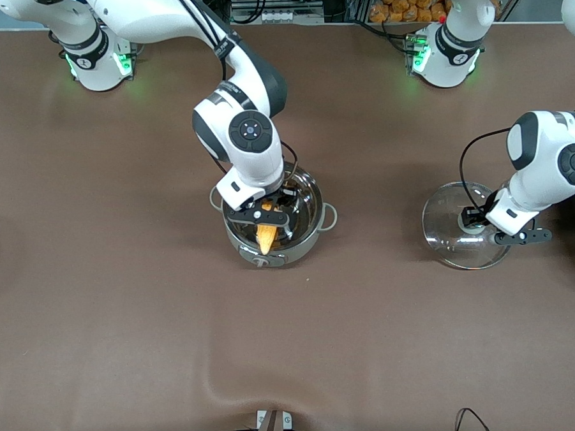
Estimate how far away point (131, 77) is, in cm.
129.9
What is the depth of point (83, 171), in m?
1.19
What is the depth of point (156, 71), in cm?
130.0
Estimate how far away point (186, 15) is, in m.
0.66
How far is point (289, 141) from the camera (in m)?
1.21
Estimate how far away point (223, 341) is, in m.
1.02
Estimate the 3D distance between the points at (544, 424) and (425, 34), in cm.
105.1
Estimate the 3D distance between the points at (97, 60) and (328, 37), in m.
0.69
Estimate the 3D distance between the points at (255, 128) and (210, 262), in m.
0.54
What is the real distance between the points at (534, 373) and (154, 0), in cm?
110.6
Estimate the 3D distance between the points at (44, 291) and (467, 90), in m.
1.30
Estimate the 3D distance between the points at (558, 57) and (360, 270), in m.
0.94
